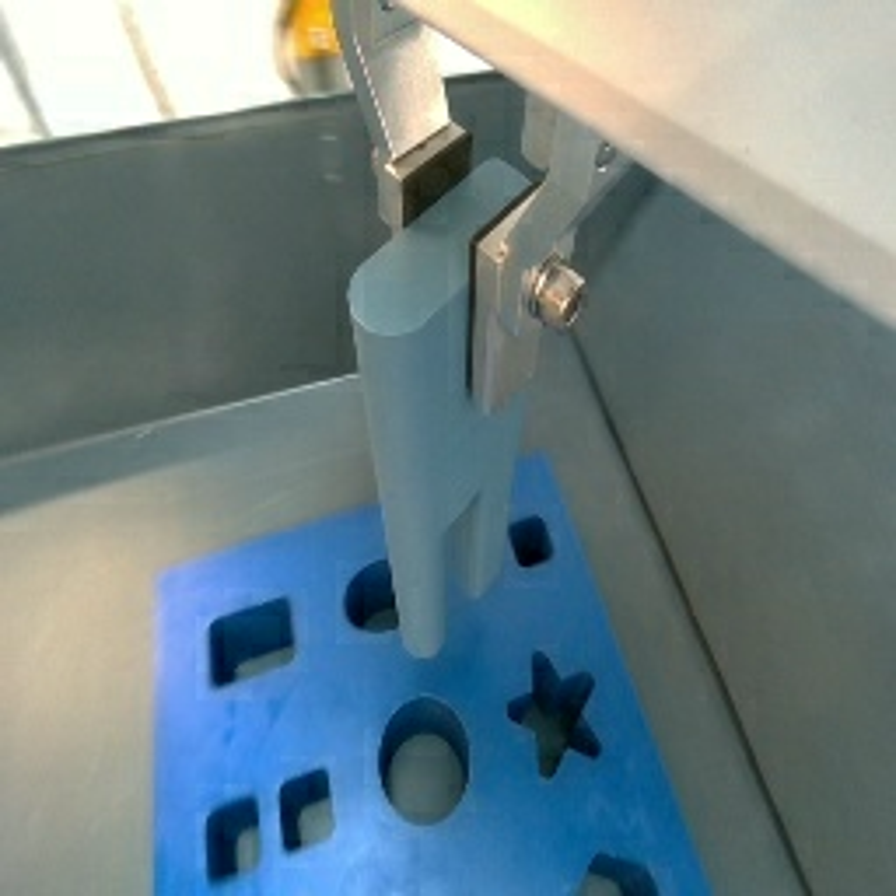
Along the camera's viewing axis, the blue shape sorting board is 269mm out.
